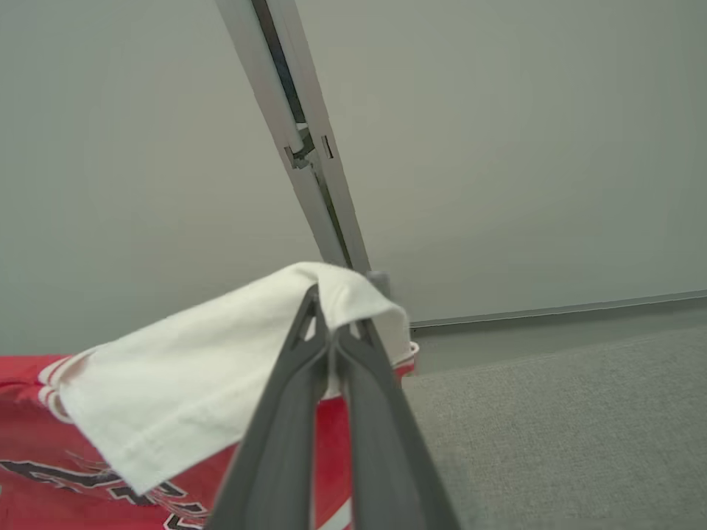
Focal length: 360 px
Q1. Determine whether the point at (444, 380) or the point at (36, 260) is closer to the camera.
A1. The point at (444, 380)

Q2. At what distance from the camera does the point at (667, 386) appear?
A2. 32 cm

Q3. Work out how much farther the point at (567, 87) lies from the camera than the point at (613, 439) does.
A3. 19 cm

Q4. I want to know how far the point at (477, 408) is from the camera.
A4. 34 cm

